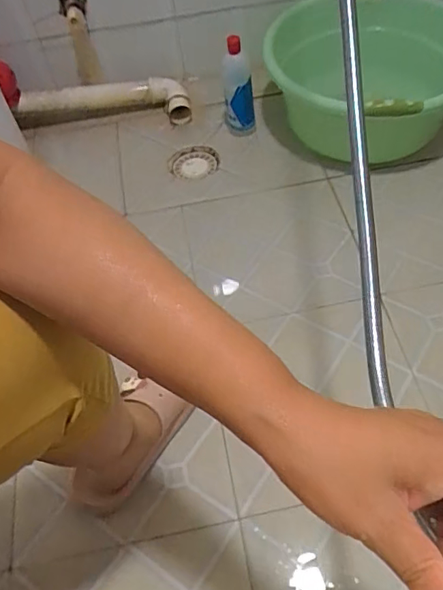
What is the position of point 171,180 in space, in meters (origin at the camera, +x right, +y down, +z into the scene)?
(-0.103, -0.236, 1.065)

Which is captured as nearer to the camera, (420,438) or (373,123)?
(420,438)

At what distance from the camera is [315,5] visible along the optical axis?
100.2cm

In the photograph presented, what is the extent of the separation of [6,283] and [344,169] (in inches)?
32.07

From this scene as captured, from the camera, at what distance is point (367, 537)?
8.67 inches

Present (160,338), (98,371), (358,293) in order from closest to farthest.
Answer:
(160,338), (98,371), (358,293)

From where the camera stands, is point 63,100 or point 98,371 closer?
point 98,371

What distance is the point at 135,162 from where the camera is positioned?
1.124 metres

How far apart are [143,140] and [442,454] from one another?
1.001 meters

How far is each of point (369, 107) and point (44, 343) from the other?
722mm

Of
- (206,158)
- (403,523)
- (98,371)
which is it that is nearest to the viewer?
(403,523)

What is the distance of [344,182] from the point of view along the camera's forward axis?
3.262ft

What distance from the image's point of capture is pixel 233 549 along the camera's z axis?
0.643 m

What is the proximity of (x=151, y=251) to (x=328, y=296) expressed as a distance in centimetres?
64.1

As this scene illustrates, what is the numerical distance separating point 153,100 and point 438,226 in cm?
64.2

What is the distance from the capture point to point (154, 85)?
1.099 meters

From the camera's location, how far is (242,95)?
1.014 m

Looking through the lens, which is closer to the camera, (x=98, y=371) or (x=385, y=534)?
(x=385, y=534)

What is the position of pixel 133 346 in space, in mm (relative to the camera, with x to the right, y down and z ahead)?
(-48, 28, 280)

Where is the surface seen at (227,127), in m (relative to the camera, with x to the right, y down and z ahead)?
(0.014, -0.351, 1.072)

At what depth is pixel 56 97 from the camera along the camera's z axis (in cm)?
114.1

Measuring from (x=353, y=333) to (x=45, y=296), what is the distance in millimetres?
590

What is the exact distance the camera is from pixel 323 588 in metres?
0.607
